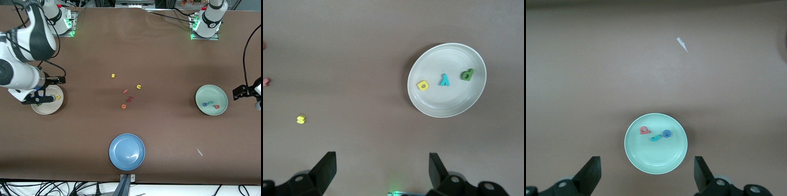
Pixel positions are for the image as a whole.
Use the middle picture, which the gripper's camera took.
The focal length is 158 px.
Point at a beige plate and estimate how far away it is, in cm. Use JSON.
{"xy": [426, 104], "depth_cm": 44.0}
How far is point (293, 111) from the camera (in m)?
0.459
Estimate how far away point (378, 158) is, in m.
0.539
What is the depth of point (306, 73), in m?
0.411
